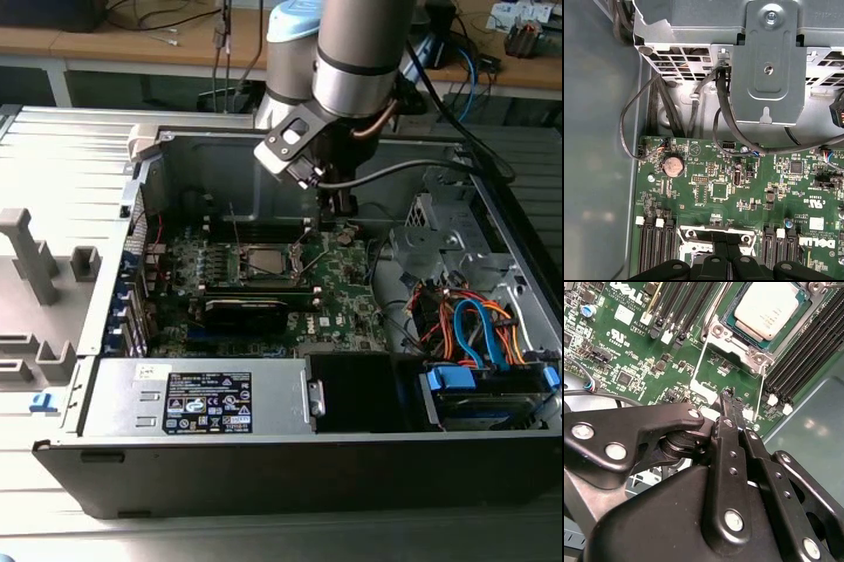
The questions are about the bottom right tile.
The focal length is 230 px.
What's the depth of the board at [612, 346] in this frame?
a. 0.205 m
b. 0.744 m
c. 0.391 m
a.
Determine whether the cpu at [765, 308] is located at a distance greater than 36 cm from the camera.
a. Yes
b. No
b.
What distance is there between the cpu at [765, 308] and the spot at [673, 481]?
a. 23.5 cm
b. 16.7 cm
b.
